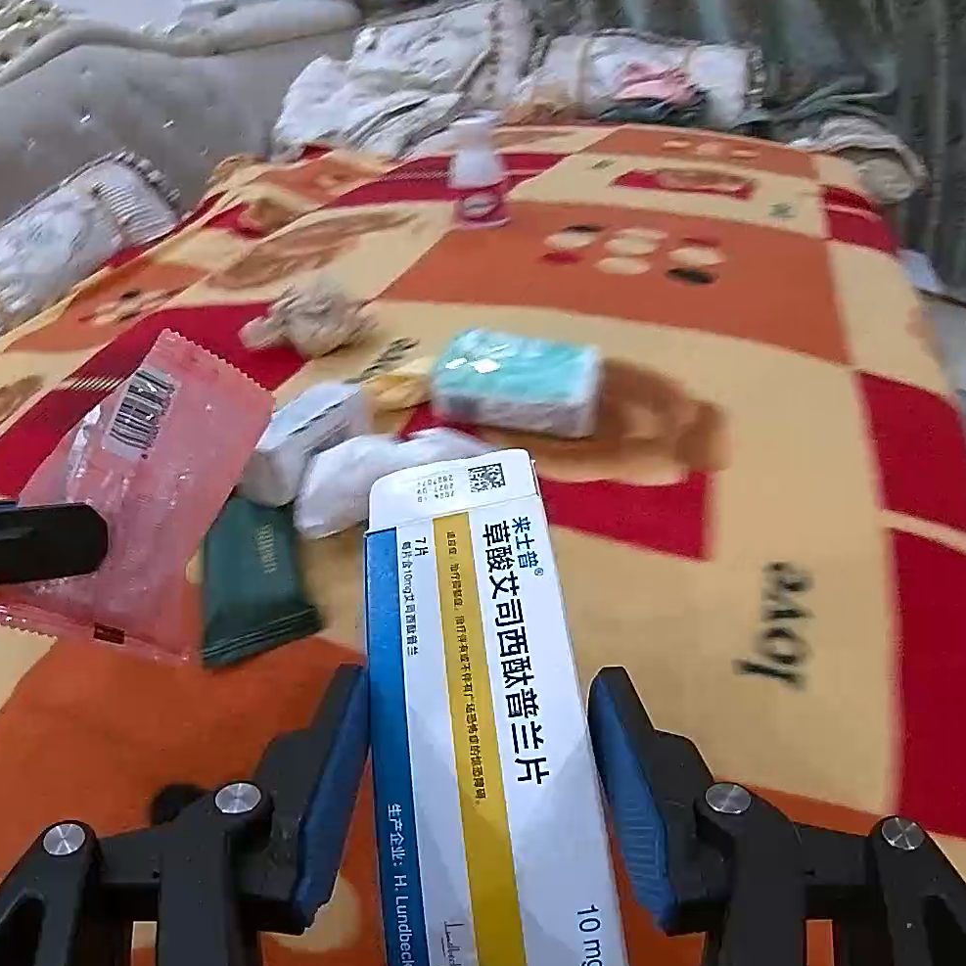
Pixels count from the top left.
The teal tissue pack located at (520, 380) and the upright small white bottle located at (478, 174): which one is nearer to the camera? teal tissue pack
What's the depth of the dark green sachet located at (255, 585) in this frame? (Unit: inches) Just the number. 8.9
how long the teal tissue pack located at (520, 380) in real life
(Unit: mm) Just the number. 79
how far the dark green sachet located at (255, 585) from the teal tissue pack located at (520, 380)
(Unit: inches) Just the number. 5.8
